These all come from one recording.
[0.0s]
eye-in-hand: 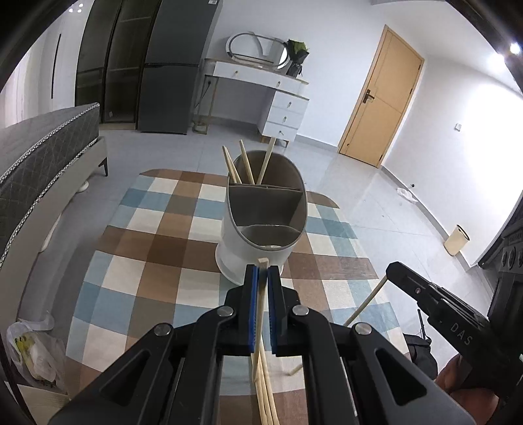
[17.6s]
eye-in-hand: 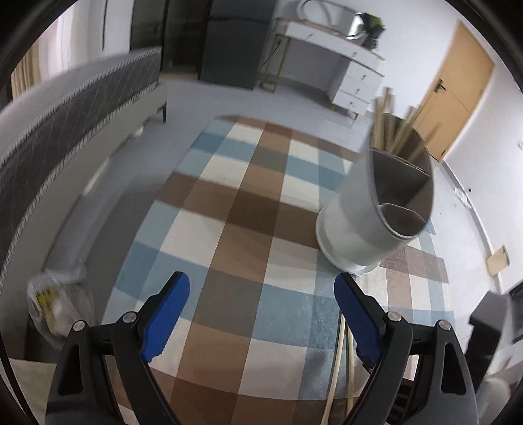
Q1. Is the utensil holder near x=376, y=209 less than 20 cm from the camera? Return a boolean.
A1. true

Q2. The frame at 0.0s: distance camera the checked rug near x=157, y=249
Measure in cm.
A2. Estimated at 30.9 cm.

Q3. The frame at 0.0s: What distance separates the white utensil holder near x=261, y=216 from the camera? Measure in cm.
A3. Depth: 28.2 cm.

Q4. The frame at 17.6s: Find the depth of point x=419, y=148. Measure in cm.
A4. About 17.5 cm from the camera.

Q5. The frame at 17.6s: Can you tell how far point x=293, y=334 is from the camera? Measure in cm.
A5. Point x=293, y=334 sits about 19.0 cm away.

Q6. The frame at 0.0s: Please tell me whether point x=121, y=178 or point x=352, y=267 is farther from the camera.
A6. Point x=121, y=178 lies farther out.

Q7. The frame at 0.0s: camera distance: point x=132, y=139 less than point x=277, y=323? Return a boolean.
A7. false

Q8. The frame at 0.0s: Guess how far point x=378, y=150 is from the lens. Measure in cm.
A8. Somewhere near 258.8 cm.

